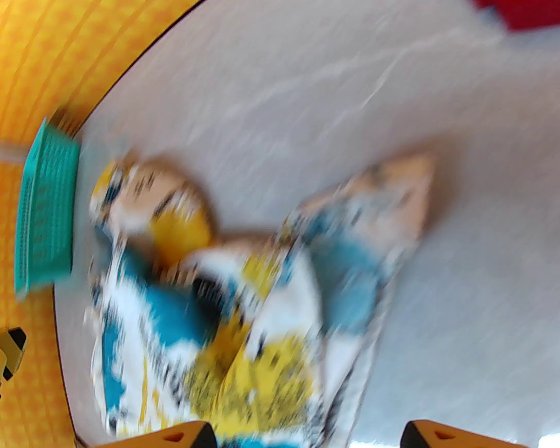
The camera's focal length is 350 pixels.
1. How far is the surface at <238, 25> from where the picture was taken?
The depth is 13.0 in.
2. Compare the surface at <497, 142> with the surface at <114, 332>: which one is closer to the camera?
The surface at <497, 142>, I think.
3. How far off is the surface at <210, 33> from the surface at <497, 142>?
Estimated: 13.5 in.
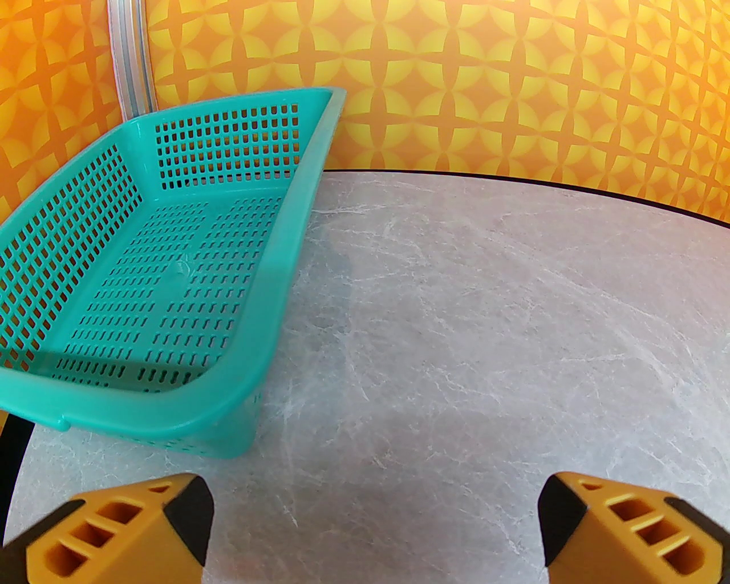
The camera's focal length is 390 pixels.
4. How far is the surface at <511, 331> from where the picture was taken?
The depth is 9.5 in.
5. Compare the surface at <653, 343> with the surface at <165, 454>: which one is closer to the camera?
The surface at <165, 454>, I think.
6. How far off is the surface at <165, 454> from the surface at <203, 116>?
Estimated: 12.2 in.
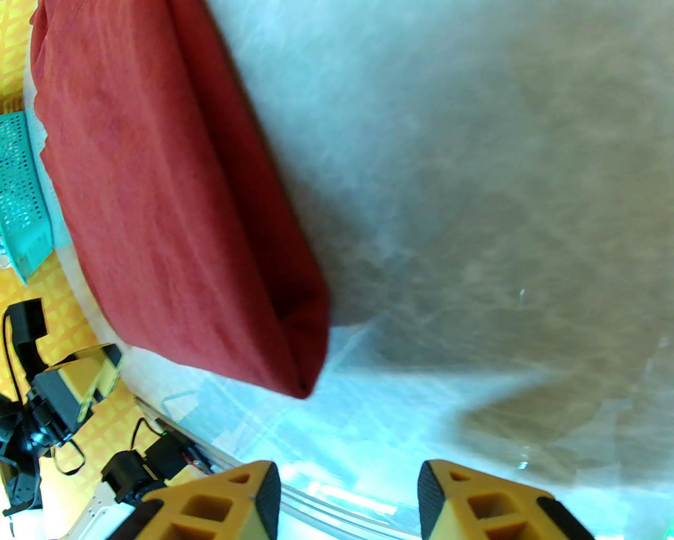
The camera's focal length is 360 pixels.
7. How far is the surface at <482, 274> from where the picture was taken?
The depth is 2.5 in.
8. Compare the surface at <455, 497> with the surface at <68, 333>: which one is closer to the camera?
The surface at <455, 497>, I think.
9. How far off is the surface at <322, 97> from the surface at <166, 76>?
Estimated: 1.9 in.
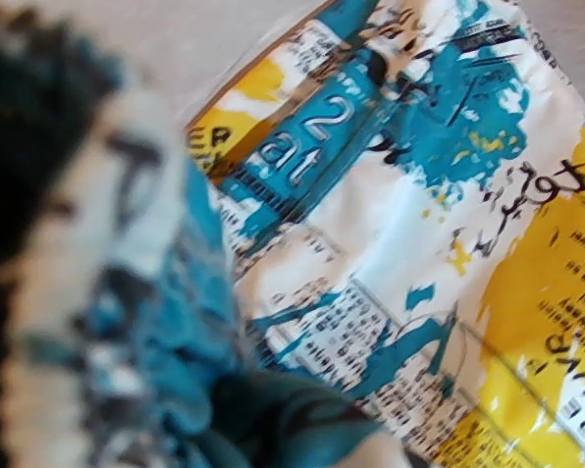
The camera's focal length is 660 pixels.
10. How far is the surface at <296, 31> from where the picture was taken?
The depth is 11.0 in.
11. How far off is the surface at <329, 301> from the surface at <255, 10>?
Estimated: 5.2 in.
